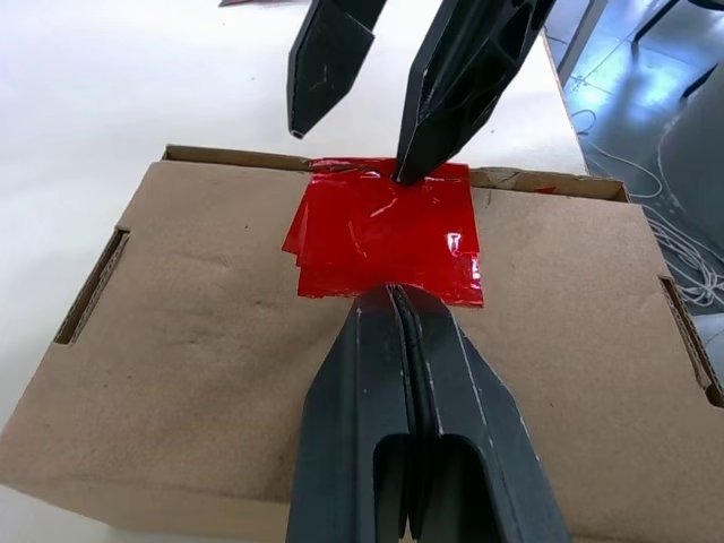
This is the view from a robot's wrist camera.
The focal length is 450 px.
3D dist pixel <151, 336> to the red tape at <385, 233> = 0.06m
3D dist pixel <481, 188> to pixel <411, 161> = 0.02m
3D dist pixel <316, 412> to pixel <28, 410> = 0.06m
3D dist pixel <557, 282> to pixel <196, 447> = 0.09m
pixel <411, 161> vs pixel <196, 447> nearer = pixel <196, 447>
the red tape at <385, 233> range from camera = 0.12m
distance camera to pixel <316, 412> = 0.06m
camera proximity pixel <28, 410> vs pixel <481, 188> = pixel <28, 410>
